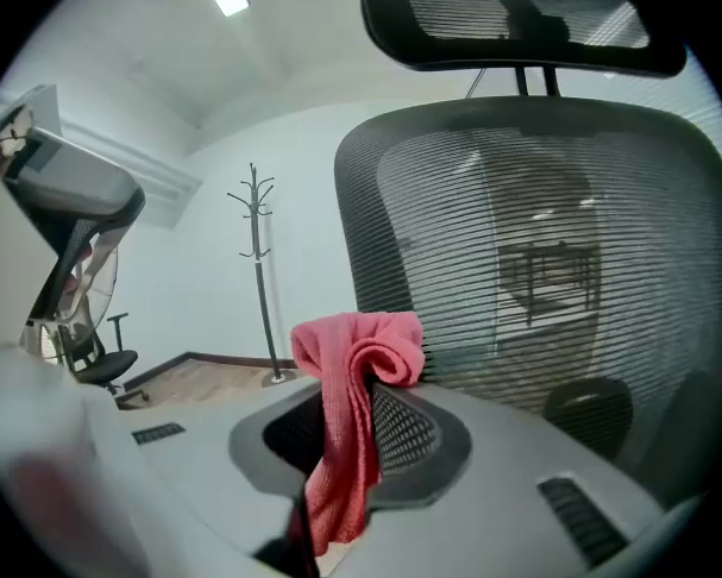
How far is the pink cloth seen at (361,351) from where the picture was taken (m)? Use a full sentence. The depth of the pink cloth seen at (361,351) is 0.090 m.
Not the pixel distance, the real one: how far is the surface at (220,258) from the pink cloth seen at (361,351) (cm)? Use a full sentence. The distance of the surface at (220,258) from the pink cloth seen at (361,351) is about 188.6 cm.
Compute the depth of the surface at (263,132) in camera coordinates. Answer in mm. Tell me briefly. The depth of the surface at (263,132) is 1303 mm.
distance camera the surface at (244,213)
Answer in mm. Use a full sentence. The z-distance from the camera to the surface at (244,213) is 1357 mm.
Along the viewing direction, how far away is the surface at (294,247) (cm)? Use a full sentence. The camera is separated from the surface at (294,247) by 135.5 cm.
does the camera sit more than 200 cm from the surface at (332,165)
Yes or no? no
